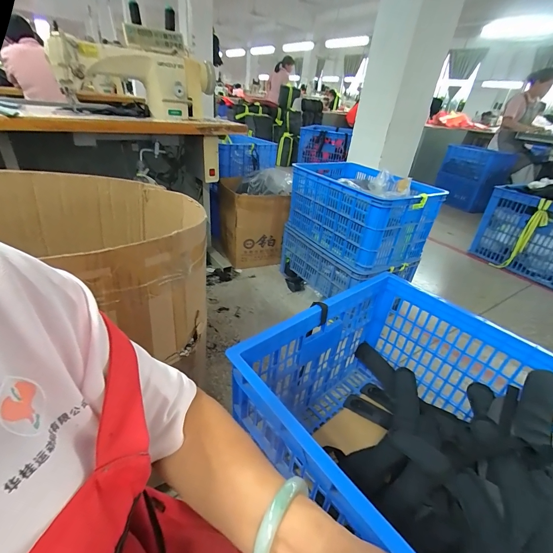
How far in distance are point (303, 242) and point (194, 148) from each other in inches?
25.94

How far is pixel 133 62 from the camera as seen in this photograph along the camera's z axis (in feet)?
3.584

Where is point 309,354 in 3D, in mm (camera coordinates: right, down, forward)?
(92, 218, 813)

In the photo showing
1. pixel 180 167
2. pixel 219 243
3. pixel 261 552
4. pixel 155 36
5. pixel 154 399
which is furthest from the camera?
pixel 219 243

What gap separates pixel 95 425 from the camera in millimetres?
217

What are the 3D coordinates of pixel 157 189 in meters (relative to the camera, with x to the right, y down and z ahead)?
(-0.345, -0.251, 0.848)

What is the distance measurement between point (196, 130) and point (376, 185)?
766mm

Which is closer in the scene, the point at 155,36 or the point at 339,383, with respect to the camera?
the point at 339,383

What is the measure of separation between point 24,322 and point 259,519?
22.1cm

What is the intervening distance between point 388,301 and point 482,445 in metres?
0.442

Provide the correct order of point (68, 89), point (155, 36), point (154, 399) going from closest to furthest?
point (154, 399) → point (68, 89) → point (155, 36)

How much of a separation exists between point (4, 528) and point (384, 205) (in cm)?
107.6

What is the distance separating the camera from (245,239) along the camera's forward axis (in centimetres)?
158.5

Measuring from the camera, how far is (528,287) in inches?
69.87

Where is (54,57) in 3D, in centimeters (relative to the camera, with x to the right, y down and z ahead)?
(-72.1, -71.4, 95.4)

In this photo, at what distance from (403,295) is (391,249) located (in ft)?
1.046

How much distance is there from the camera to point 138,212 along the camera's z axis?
91.0cm

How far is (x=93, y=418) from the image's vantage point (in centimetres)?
21.6

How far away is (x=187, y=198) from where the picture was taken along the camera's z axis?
79.9 centimetres

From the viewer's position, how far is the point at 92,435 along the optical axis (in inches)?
8.46

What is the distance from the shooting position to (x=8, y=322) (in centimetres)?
17.8

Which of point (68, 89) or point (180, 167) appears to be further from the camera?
point (180, 167)

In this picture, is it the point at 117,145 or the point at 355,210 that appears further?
the point at 117,145
